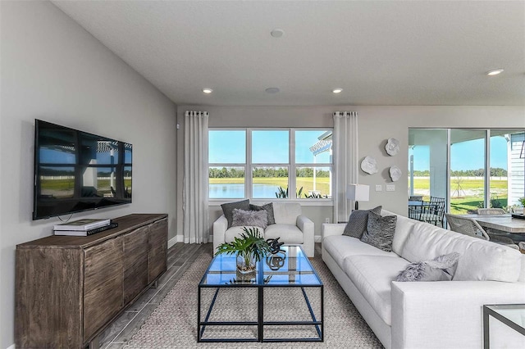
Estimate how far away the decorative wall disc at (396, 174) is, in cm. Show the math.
Edge pixels: (394, 165), (394, 181)
Real size ≈ 32.2 cm
Apparent size = 181 − 165 = 16 px
Focal length ≈ 250 px
Distance = focal length × real size / apparent size = 250 × 32.2 / 16 = 503.1 cm
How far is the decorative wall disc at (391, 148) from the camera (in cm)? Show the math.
Edge pixels: (391, 138), (391, 156)
Real size ≈ 35.9 cm
Apparent size = 156 − 138 = 18 px
Distance = focal length × real size / apparent size = 250 × 35.9 / 18 = 498.6 cm
